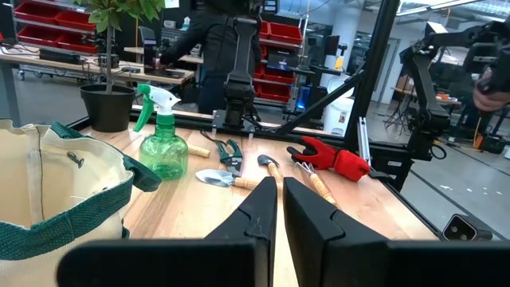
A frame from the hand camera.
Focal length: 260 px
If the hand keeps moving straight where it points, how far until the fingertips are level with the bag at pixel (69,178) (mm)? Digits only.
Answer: 135
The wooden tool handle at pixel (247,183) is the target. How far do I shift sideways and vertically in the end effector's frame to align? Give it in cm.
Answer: left: 2.9; down: 17.5
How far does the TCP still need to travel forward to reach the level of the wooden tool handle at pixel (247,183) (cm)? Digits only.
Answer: 33.2
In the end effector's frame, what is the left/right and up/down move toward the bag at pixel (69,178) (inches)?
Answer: left: 7.9; down: 2.5
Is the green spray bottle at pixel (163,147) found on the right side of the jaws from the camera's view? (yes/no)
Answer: no
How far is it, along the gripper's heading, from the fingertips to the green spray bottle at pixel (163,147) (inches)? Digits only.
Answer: 12.9
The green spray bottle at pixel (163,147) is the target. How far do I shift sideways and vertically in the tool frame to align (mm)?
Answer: left: 176; down: 103
